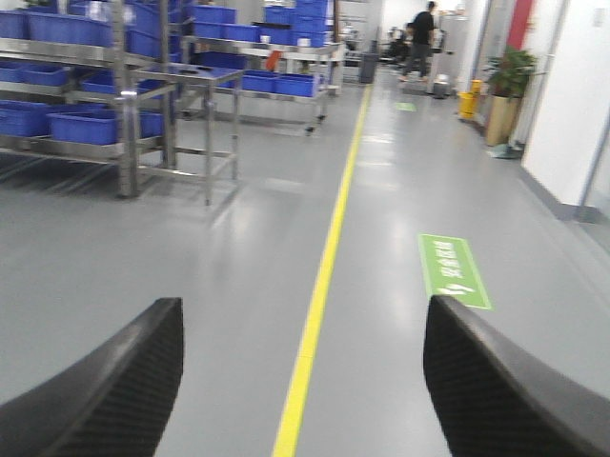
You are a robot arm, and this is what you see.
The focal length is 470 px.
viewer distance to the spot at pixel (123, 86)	2.8 metres.
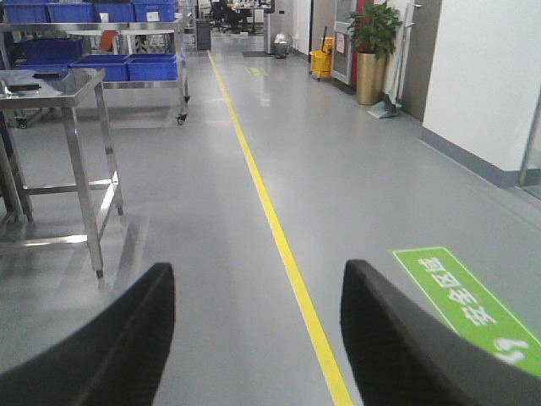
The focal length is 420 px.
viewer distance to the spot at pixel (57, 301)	1.7 metres.
